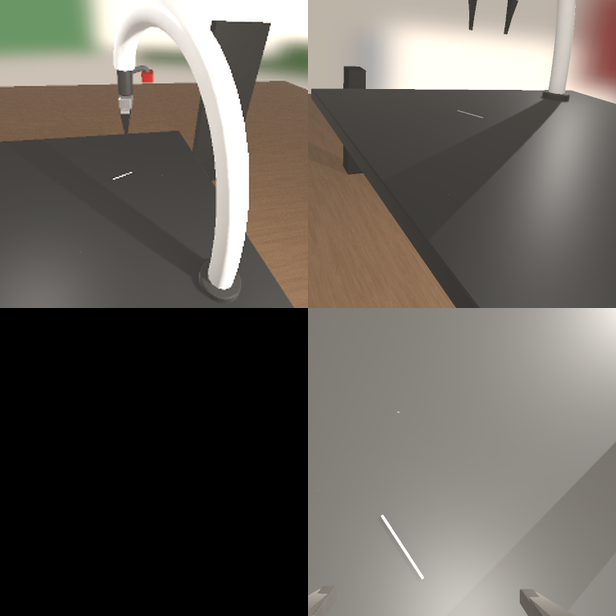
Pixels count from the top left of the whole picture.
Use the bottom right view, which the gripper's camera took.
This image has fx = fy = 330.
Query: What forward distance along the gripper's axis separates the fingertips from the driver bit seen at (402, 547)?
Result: 196 millimeters.
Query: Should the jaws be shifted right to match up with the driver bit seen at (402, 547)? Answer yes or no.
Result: No.
